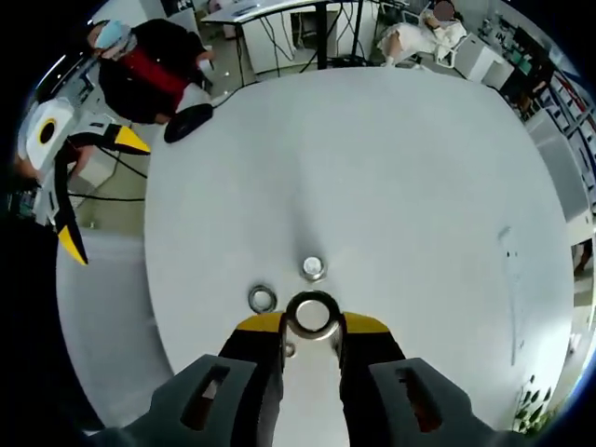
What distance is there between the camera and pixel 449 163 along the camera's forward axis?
0.25 m

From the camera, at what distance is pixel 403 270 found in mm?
216

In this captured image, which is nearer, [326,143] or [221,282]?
[221,282]

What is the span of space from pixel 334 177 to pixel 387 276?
14.2 cm

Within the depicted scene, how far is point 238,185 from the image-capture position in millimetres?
257

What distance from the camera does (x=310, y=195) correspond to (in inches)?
9.75

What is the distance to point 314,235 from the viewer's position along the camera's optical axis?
234 mm

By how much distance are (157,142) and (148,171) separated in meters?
0.07

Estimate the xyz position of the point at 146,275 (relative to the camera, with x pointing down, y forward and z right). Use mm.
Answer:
(76, 233, -252)

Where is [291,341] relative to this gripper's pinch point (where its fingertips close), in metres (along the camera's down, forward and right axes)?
(0.070, 0.076, -0.019)

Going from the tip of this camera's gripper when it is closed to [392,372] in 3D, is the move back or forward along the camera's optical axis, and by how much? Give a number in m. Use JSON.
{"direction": "back", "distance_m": 0.078}

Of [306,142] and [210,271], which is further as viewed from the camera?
[306,142]

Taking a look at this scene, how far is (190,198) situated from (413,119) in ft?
1.31

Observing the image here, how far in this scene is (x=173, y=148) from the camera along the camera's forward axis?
0.951ft

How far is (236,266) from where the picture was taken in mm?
228

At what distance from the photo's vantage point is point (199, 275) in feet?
0.74

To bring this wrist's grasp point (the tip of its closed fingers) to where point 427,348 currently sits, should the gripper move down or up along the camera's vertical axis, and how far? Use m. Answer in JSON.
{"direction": "down", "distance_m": 0.097}

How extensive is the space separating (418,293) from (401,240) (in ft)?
0.23

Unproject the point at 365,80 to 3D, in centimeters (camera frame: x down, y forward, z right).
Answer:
(-30.5, 31.3, 12.5)

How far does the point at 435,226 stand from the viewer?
0.748 ft

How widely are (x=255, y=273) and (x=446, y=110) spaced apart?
1.593ft

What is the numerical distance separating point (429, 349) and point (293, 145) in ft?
1.13

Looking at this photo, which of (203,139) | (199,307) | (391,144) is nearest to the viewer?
(199,307)

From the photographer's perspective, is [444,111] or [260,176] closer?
[260,176]

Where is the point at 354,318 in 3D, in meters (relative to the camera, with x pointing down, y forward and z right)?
(0.049, 0.096, 0.027)

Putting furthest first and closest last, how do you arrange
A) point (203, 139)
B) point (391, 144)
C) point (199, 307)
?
point (203, 139) → point (391, 144) → point (199, 307)

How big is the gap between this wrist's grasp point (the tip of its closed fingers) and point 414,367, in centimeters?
8.6
